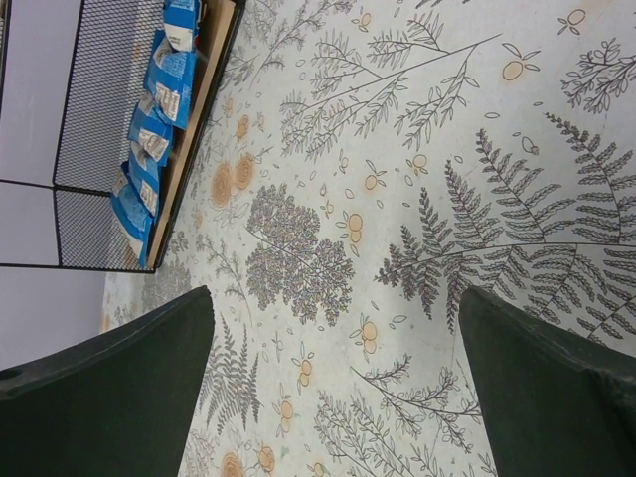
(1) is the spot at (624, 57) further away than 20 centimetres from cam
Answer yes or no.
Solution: No
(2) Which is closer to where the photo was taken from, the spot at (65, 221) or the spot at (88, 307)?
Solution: spot at (65, 221)
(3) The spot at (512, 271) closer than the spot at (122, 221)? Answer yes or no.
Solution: Yes
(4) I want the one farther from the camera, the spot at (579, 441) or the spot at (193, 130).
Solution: spot at (193, 130)
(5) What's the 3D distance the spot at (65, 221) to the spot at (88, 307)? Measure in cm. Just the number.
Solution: 24.0
